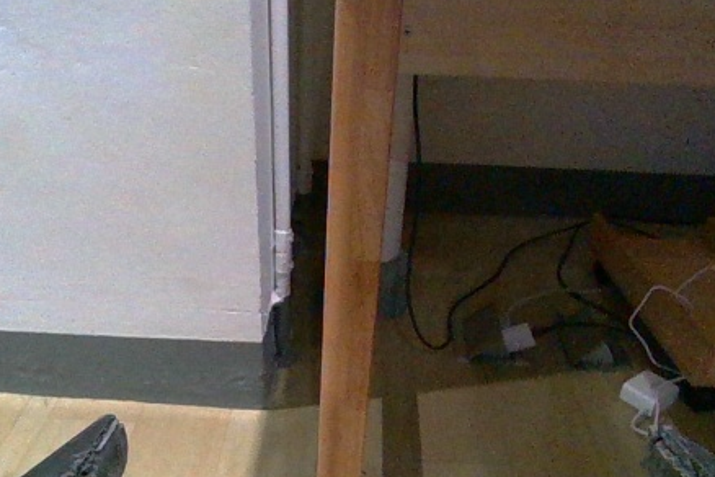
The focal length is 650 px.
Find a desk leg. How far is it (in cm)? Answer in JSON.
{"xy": [351, 234], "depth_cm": 42.4}
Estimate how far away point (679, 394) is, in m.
0.96
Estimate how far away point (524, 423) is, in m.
0.89
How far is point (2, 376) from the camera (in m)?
0.90
